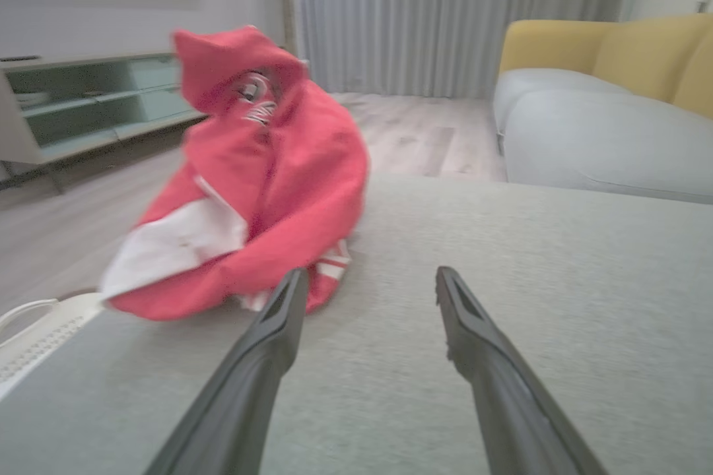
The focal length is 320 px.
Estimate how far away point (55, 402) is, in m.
0.177
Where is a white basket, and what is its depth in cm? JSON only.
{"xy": [21, 347], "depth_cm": 50.0}
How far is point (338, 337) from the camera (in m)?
0.202
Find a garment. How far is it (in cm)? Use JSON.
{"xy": [253, 213], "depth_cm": 20.1}
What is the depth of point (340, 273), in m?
0.229
